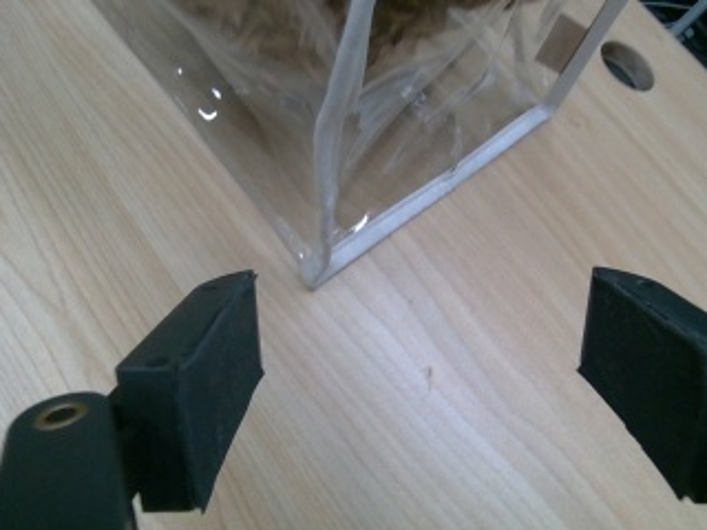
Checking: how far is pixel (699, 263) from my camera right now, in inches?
11.1 inches.
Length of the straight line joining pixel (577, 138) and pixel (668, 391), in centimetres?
26.4 centimetres.
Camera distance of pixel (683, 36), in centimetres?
158.9 centimetres.
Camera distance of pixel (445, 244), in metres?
0.237 metres.
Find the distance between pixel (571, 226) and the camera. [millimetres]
264 millimetres.
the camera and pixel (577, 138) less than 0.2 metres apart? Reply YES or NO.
NO.
